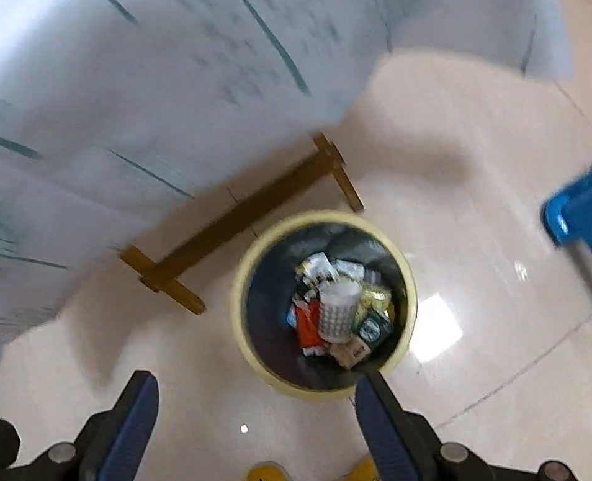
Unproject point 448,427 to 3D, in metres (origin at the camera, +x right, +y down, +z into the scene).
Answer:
(0.288, 0.330, 0.591)

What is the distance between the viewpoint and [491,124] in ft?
2.257

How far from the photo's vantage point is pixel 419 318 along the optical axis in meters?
0.650

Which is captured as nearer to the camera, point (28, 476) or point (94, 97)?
point (28, 476)

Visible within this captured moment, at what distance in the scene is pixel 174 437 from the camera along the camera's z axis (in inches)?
28.22

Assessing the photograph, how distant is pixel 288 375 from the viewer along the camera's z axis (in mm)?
499

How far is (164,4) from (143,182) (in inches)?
5.02

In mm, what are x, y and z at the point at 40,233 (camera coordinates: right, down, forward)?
(-166, -9, 209)

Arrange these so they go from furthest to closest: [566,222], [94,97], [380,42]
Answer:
1. [566,222]
2. [380,42]
3. [94,97]

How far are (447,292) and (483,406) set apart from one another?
8.83 inches

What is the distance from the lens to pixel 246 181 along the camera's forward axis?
808 mm

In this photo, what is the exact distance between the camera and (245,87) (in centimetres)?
20.5

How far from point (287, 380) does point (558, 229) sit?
55.0cm

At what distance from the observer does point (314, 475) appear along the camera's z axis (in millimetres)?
633

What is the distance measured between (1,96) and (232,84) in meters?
0.122

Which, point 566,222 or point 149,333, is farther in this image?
point 149,333

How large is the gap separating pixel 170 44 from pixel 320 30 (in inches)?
3.39

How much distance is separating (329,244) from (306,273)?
0.060 metres

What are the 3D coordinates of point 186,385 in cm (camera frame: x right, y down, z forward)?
(-22.8, 30.3, 73.5)

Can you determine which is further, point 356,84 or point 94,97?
point 356,84

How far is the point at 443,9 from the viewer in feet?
0.737

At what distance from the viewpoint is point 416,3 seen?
0.220m

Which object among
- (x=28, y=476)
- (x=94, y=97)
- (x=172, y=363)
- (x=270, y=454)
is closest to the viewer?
(x=28, y=476)
